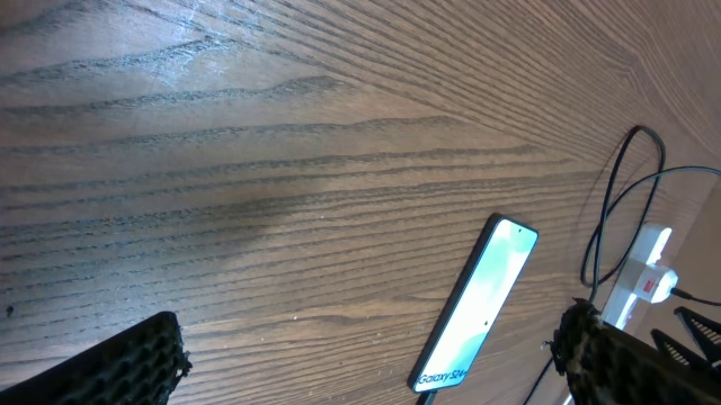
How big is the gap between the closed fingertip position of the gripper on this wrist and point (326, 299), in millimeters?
111

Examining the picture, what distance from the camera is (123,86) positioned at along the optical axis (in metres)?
0.115

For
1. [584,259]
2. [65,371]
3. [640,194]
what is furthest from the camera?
[640,194]

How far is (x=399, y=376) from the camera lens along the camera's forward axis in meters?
0.279

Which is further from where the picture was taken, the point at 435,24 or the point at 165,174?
the point at 435,24

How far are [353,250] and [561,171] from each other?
8.46 inches

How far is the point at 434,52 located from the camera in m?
0.183

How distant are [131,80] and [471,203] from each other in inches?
8.03

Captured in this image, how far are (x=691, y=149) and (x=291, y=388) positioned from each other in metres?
0.631

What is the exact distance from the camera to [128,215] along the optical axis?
0.130m

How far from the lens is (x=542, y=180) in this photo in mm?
298

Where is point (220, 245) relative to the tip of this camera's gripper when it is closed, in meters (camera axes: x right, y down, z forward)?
(-0.059, -0.016, 0.059)

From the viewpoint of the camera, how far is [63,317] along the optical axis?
0.130 meters

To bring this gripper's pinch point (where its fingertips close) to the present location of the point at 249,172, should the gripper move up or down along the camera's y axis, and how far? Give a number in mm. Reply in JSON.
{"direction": "up", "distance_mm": 46}

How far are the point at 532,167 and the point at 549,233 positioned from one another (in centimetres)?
9.6

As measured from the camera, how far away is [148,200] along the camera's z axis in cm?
13.2

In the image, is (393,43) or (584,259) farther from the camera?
(584,259)

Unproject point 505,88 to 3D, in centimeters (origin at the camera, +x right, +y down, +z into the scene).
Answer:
(8.9, -7.2, 22.7)

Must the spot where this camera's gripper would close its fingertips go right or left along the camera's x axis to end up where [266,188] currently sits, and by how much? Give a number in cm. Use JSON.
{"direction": "left", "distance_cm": 4.0}

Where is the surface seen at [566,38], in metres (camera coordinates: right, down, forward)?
(0.138, -0.112, 0.245)

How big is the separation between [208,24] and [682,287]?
1010 mm

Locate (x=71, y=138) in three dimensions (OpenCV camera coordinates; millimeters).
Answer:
(-90, -20, 113)

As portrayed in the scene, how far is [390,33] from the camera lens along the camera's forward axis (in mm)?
165

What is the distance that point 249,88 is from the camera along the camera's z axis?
138 millimetres

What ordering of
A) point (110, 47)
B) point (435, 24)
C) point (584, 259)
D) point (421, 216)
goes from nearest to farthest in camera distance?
point (110, 47) → point (435, 24) → point (421, 216) → point (584, 259)

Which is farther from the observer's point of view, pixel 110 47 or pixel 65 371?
pixel 110 47

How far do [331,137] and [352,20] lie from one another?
0.050 m
